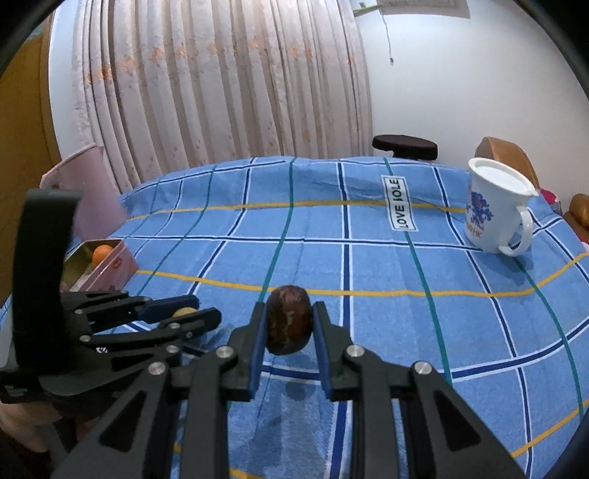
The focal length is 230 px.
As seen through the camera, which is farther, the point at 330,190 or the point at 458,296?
the point at 330,190

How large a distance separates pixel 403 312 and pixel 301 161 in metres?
0.271

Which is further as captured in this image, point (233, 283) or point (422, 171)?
point (422, 171)

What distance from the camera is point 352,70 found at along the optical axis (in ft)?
5.214

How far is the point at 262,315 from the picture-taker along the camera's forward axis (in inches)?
4.14

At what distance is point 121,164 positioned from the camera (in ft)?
2.533

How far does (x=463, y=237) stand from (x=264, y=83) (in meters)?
1.378

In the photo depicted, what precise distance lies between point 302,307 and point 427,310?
0.119 metres

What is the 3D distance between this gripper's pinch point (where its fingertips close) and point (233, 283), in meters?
0.108

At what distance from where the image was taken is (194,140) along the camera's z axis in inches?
41.34

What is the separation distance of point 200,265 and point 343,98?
2.049m

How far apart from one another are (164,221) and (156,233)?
39mm

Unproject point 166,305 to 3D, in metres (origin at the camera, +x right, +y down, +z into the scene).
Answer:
(-0.098, 0.043, 0.161)

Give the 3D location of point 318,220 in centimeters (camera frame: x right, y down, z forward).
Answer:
(4.1, -4.2, 29.3)

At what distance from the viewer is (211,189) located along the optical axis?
1.247 feet

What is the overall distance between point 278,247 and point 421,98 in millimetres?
2432

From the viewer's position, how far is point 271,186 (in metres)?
0.343

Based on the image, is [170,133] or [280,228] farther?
[170,133]

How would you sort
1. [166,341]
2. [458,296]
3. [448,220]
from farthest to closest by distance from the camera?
[448,220]
[458,296]
[166,341]

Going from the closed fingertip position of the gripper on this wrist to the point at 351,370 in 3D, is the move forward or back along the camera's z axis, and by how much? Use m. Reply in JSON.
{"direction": "back", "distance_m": 0.058}

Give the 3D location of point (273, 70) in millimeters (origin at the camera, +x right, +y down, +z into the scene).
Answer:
(-89, -1171, 1109)

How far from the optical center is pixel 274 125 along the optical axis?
126.9 cm

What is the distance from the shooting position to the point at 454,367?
0.112 metres

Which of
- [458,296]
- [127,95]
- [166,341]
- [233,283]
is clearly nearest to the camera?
[166,341]

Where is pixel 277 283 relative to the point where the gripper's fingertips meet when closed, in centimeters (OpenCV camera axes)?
(-1.0, -0.7, 8.5)

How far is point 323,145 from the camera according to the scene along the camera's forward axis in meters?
1.736

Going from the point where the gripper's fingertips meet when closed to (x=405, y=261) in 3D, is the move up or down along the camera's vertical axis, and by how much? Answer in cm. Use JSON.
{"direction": "up", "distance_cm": 2.7}
